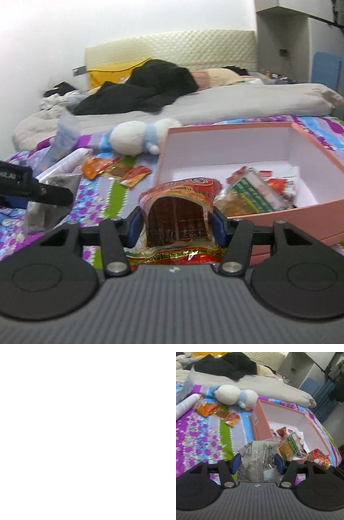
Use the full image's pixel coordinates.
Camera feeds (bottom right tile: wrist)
The grey packet at (258, 461) and the point at (224, 449): which is further from the camera?
point at (224, 449)
How far is the point at (279, 461) from where the picture was taken? Use centimetres. Number only.
11.4
Which would the camera see as farther away: the point at (191, 439) or the point at (295, 444)?
point at (295, 444)
The point at (325, 450) — depth? Use centimetres. Number only.
41.4
Please compare the point at (321, 408) and the point at (226, 375) and say which is nearer to the camera.
point at (226, 375)
Measure the straight-line distance from the point at (279, 461) to the grey packet at (258, 461). Use centimetres. Number only.
3.4
Quick check: how far is the point at (295, 444) from the point at (226, 375)? Use centimetres. Number only.
68.2
What's the 3D distance the point at (325, 450) to the point at (224, 449)? Use centimetres. Number only.
47.3
